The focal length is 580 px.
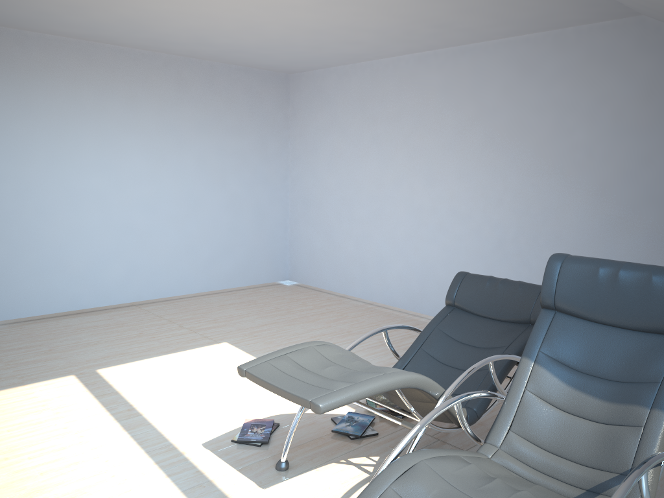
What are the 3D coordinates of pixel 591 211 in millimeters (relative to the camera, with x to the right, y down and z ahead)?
(2281, -328, 5062)

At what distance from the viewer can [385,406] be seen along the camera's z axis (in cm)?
306

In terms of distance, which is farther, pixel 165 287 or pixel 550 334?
pixel 165 287

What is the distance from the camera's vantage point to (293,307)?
22.5 feet

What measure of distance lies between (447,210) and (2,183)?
454 cm

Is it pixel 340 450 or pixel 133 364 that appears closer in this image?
pixel 340 450

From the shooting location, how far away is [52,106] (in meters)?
5.94

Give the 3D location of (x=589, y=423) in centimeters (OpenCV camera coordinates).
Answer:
(111, 75, 247)

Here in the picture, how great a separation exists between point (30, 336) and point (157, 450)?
113 inches

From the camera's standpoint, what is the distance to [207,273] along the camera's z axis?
292 inches

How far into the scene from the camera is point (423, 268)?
6484 mm

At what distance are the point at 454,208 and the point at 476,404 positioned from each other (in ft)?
10.7

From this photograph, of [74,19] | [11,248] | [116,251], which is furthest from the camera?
[116,251]

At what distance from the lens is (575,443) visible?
2.45 meters

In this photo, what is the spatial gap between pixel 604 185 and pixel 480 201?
1.24 meters

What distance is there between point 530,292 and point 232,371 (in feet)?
7.97

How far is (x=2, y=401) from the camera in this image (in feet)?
13.1

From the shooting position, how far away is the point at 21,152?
5.80m

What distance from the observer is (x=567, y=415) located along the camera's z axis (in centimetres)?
255

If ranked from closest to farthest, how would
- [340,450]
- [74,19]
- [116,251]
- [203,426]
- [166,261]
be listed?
1. [340,450]
2. [203,426]
3. [74,19]
4. [116,251]
5. [166,261]

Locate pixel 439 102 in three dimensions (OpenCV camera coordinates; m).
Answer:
(1.15, -1.57, 6.16)

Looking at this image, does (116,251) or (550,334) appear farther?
(116,251)

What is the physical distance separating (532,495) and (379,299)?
16.2 ft
